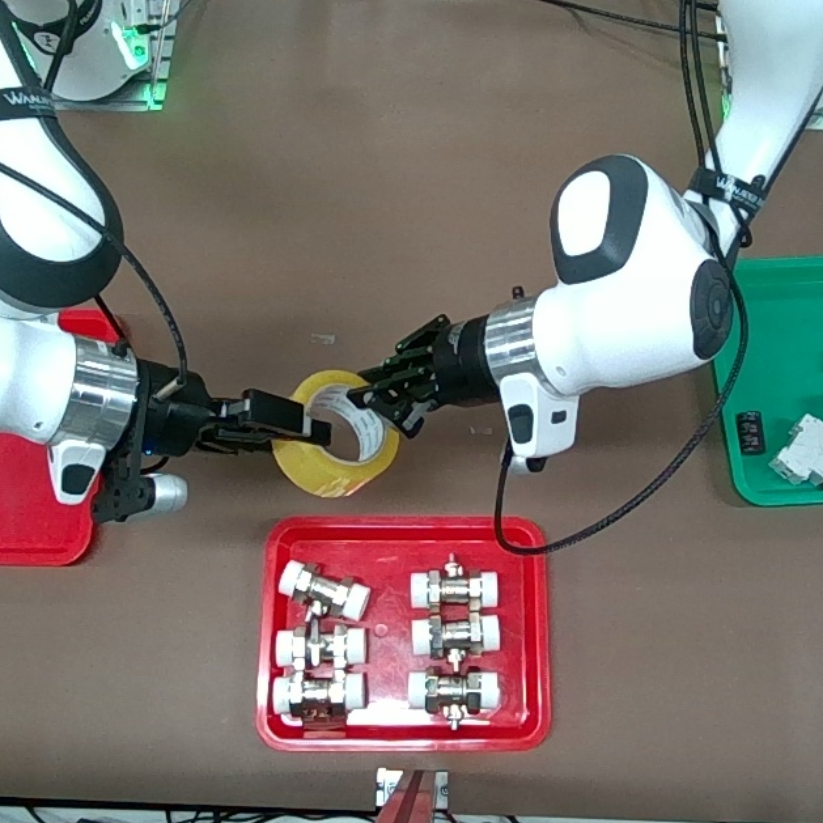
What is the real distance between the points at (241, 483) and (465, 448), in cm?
28.9
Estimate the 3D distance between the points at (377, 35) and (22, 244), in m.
0.908
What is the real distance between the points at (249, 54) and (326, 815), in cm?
106.5
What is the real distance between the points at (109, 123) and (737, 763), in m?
1.202
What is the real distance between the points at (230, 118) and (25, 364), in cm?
76.7
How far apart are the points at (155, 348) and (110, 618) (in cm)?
35.1
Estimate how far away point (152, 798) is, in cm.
96.4
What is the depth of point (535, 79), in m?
1.266
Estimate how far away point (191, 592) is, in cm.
104.0
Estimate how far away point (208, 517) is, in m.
1.067
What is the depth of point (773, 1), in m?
0.607
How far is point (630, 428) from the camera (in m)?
1.107
